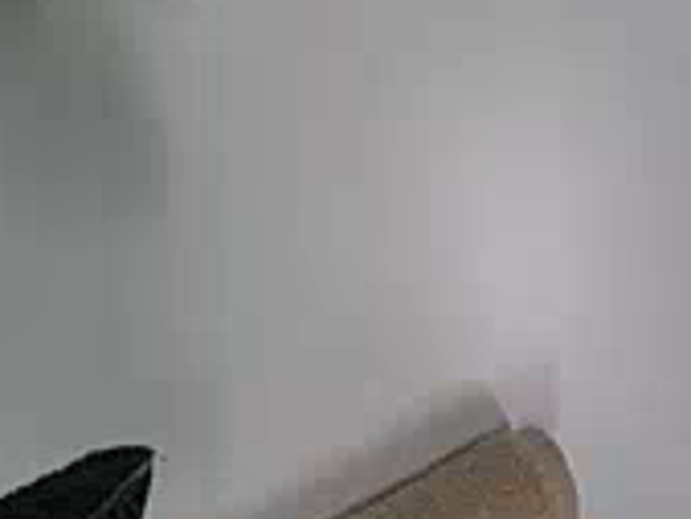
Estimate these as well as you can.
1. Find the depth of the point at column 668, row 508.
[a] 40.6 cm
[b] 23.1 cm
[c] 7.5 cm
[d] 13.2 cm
a
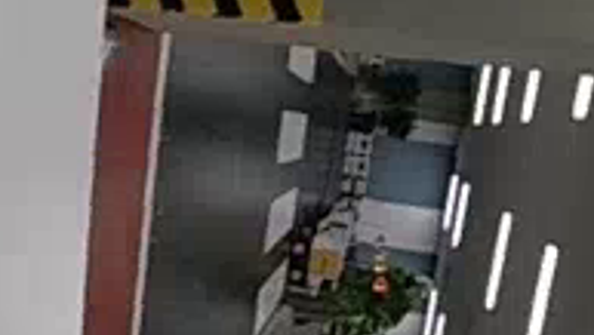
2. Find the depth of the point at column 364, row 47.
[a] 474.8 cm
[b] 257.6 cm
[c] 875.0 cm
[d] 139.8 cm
b
